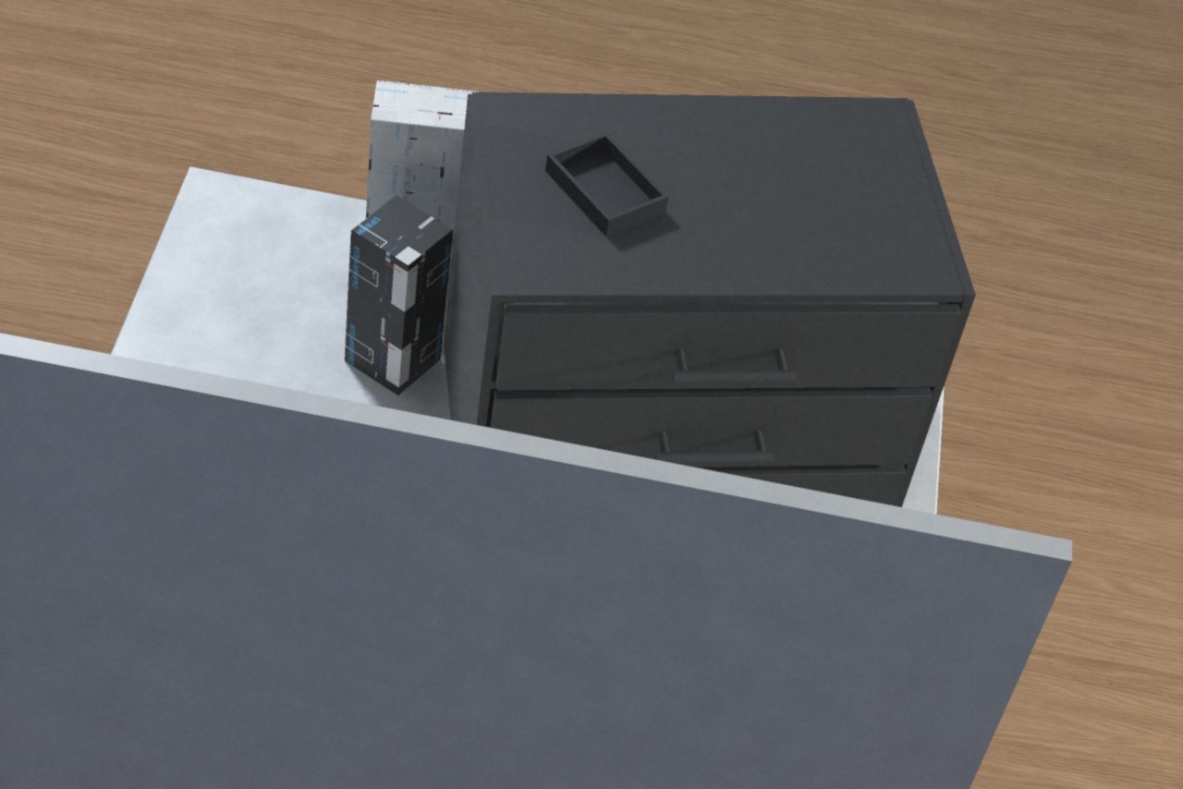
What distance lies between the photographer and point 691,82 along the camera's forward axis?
12.854ft

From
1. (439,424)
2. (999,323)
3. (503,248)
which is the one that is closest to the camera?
(439,424)

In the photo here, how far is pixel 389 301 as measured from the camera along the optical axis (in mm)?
2230

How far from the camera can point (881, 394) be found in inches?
82.25

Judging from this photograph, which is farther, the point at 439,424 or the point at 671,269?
the point at 671,269

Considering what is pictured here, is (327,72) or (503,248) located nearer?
(503,248)

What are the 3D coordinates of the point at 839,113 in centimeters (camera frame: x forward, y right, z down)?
(216.5, 24.3, -27.6)

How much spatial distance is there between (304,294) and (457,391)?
0.27 meters

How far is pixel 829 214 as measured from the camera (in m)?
2.06

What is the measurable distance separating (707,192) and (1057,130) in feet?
6.68

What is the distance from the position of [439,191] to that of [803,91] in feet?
5.65

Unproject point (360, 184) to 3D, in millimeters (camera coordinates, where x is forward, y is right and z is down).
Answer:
(3642, -380, -347)

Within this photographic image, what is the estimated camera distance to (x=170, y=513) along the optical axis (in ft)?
5.79

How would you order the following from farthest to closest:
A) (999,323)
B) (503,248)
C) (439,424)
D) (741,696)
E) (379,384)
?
(999,323) → (379,384) → (503,248) → (741,696) → (439,424)

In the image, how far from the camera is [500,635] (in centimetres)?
181.7

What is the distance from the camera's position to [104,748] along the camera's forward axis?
203.8cm

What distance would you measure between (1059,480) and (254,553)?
1.87 m

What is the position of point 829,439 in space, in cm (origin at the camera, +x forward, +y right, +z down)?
(212.6, 22.9, 4.3)

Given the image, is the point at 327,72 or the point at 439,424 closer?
the point at 439,424

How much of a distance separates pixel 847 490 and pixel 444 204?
1.744 ft

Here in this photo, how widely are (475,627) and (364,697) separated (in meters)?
0.16

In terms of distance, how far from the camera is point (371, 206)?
2.35 metres

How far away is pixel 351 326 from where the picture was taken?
2297mm
